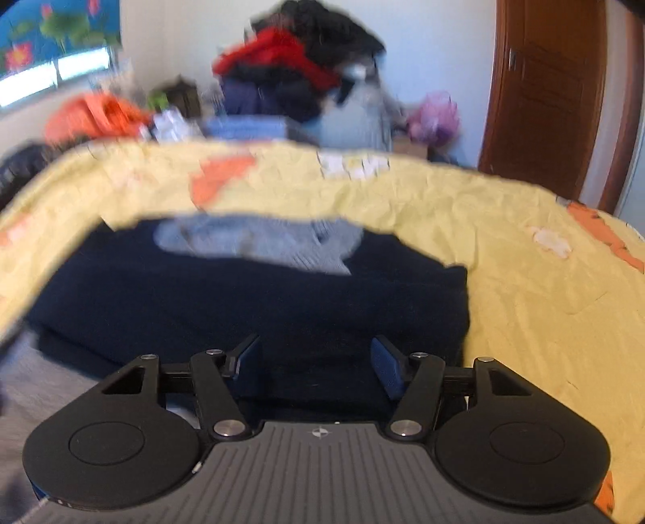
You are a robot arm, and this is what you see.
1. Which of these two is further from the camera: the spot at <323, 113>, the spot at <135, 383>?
spot at <323, 113>
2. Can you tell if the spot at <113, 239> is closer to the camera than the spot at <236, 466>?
no
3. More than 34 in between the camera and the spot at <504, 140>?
yes
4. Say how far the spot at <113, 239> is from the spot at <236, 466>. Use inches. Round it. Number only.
12
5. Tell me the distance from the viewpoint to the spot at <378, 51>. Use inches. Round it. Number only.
61
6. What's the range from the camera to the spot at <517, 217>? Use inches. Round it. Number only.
12
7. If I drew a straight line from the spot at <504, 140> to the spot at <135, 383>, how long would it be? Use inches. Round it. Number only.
86
